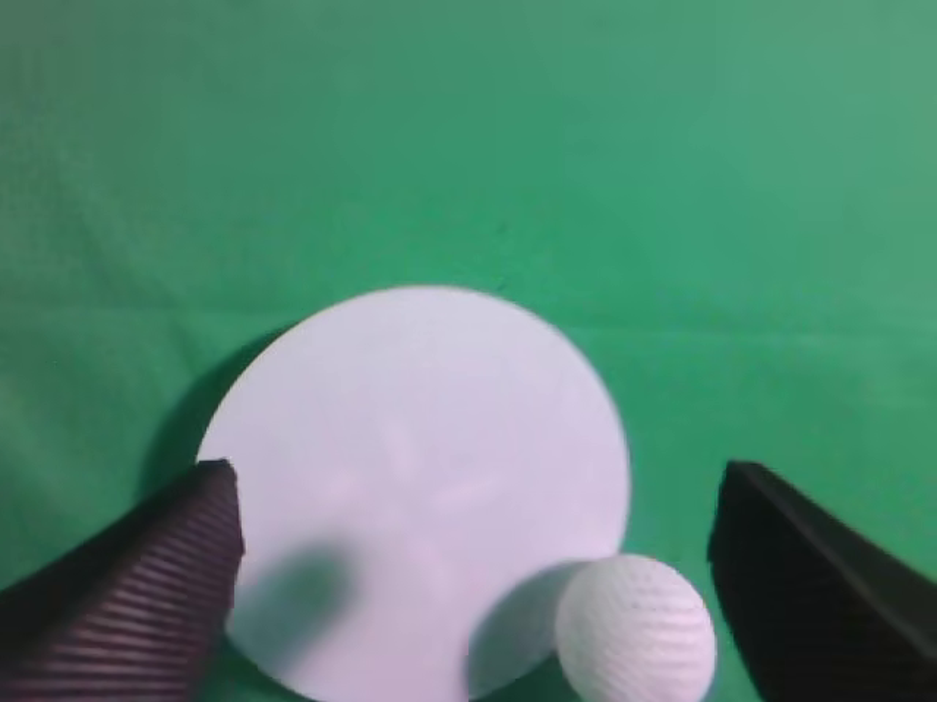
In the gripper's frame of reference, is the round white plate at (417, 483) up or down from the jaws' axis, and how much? 38 mm down
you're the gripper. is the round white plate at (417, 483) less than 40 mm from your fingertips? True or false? False
